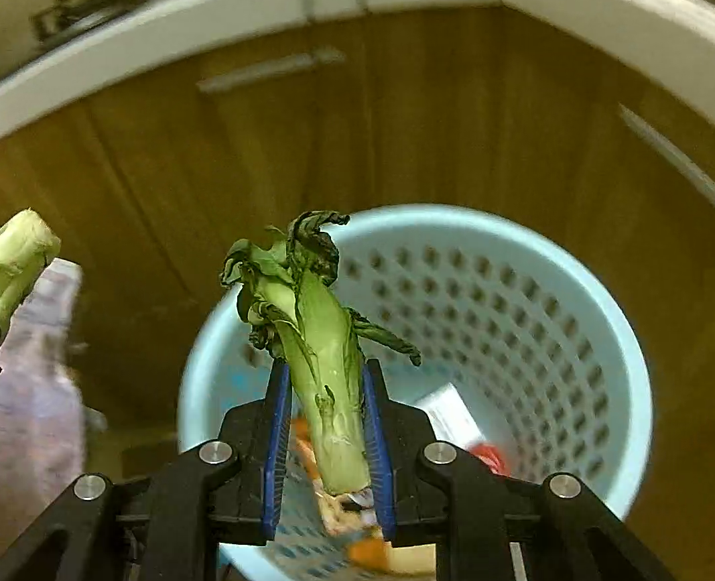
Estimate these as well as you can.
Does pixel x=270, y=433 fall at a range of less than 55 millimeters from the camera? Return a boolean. false
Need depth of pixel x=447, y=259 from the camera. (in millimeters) 311
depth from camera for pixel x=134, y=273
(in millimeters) 514
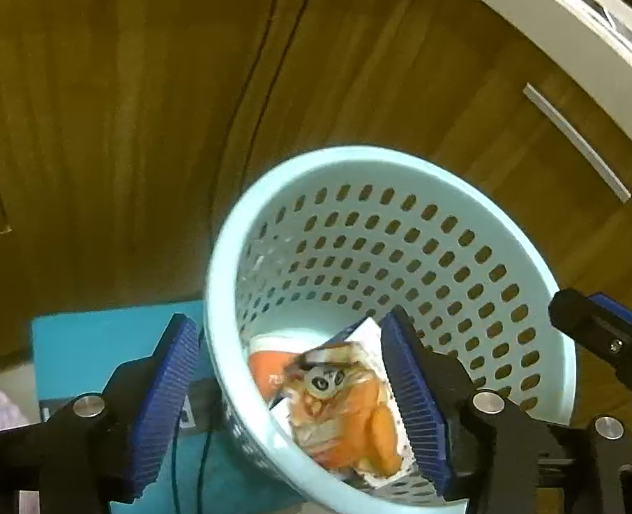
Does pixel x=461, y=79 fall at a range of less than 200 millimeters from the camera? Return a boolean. false
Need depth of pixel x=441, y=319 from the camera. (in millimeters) 408
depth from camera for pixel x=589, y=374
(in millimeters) 382
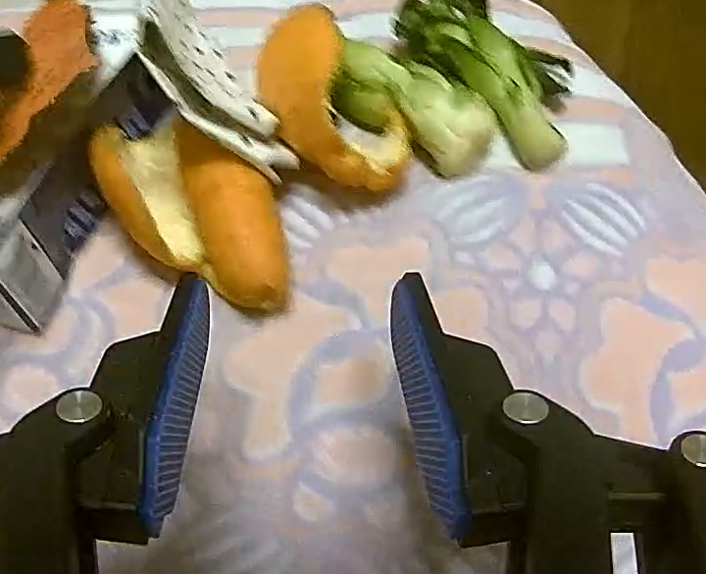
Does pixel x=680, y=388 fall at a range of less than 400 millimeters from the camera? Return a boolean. true
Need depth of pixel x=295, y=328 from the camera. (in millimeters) 174
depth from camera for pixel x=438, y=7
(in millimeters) 215
